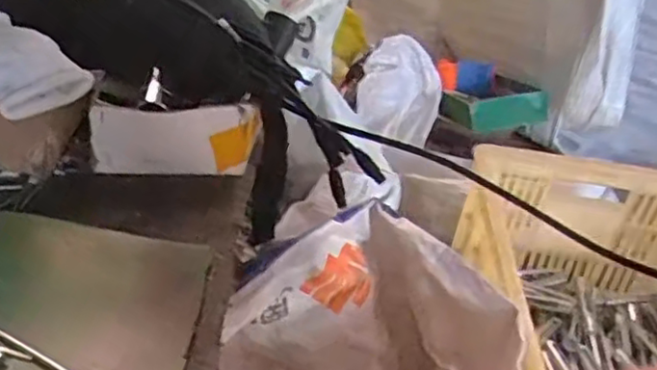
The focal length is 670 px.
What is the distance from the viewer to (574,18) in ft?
4.060

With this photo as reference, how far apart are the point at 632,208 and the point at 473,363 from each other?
1.204 feet

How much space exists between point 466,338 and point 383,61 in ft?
2.008

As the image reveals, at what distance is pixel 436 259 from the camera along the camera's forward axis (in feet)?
2.123

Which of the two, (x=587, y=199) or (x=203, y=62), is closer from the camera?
(x=203, y=62)

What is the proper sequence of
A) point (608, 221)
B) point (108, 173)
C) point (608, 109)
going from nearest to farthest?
point (108, 173)
point (608, 221)
point (608, 109)

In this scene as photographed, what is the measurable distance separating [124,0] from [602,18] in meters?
0.920

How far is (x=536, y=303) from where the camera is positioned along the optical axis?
893 mm

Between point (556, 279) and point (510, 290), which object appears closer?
point (510, 290)

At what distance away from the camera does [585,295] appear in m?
0.932

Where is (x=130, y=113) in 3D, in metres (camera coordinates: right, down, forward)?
(-0.147, -0.053, 0.480)

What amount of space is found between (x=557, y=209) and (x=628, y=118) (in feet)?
1.660

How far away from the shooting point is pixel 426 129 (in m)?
1.224

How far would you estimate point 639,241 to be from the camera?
879 millimetres

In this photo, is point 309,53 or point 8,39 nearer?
point 8,39

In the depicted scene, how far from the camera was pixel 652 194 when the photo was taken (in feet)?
2.873

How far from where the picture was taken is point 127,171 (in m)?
0.516

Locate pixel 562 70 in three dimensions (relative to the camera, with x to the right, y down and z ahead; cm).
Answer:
(44.6, -22.2, 132.6)

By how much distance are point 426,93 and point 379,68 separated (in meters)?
0.118

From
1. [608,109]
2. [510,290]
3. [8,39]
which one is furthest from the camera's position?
[608,109]

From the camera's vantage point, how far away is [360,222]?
0.662 m

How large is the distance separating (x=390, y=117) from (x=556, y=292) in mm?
372

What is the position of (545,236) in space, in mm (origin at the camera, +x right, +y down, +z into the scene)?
(287, 67, 929)
